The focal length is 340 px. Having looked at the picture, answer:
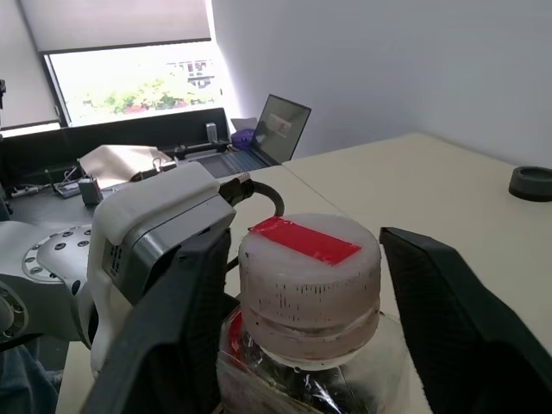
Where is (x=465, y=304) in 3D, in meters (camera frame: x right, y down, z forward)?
(0.038, 0.018, 0.064)

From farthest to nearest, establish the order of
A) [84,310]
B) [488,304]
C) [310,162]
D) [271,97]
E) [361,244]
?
[271,97], [310,162], [84,310], [361,244], [488,304]

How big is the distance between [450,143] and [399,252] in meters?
0.831

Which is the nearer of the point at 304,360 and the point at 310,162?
the point at 304,360

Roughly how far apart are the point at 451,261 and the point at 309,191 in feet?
1.827

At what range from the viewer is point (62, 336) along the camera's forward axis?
206 mm

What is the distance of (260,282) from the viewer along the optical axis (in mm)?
84

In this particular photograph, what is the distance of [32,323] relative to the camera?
8.07 inches

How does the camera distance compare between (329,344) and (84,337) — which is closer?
(329,344)

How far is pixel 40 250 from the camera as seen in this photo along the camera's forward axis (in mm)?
202

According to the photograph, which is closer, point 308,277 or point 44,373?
point 308,277

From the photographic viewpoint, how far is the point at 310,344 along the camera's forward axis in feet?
0.271

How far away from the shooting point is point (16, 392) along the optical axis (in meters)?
0.777

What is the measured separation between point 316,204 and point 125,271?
0.482 m

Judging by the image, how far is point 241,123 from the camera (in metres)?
1.218

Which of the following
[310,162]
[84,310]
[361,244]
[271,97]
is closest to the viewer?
[361,244]

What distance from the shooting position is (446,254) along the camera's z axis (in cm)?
7.6

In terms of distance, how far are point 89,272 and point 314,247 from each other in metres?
0.091

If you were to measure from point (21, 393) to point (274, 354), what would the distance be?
97.3 cm

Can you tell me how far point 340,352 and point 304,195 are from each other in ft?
1.766

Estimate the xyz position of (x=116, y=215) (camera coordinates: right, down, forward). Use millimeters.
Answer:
(-49, 2, 111)

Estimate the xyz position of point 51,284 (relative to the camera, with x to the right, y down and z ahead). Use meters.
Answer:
(-0.116, 0.041, 0.182)

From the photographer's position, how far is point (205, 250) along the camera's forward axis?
0.078 metres
